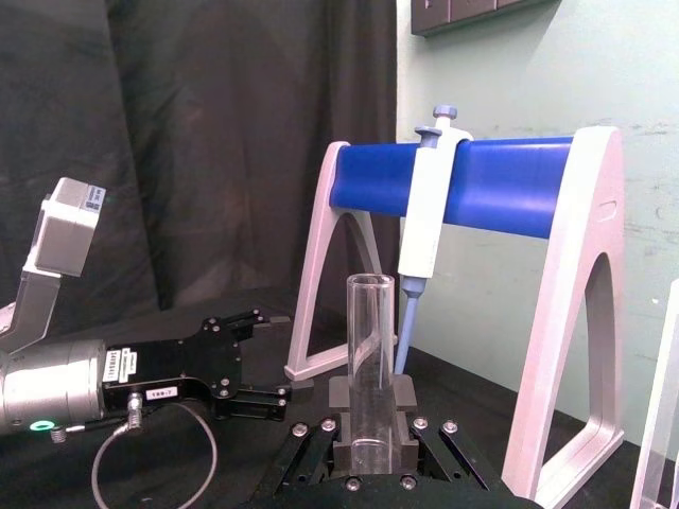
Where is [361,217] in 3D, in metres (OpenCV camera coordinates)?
(0.028, -0.046, 0.511)

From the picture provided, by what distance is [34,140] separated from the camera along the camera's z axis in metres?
0.574

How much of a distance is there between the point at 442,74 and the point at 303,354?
57.9cm

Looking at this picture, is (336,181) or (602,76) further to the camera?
(602,76)

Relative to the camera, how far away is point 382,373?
14.0 cm

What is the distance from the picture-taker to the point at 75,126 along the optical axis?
0.596m

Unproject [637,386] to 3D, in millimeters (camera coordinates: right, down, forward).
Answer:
(465, 205, 645)

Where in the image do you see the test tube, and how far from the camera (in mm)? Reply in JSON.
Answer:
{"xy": [370, 351], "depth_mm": 138}

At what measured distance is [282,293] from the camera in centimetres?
81.8

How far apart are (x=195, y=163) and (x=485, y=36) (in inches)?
21.24

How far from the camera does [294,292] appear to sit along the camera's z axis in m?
0.828

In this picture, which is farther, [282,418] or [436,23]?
[436,23]

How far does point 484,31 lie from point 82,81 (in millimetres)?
635

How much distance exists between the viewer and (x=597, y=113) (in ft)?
1.974

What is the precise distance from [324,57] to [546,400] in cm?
70.9

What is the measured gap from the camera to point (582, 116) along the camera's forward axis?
61.6 centimetres

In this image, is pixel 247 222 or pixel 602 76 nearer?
pixel 602 76

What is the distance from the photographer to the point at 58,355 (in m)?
0.284
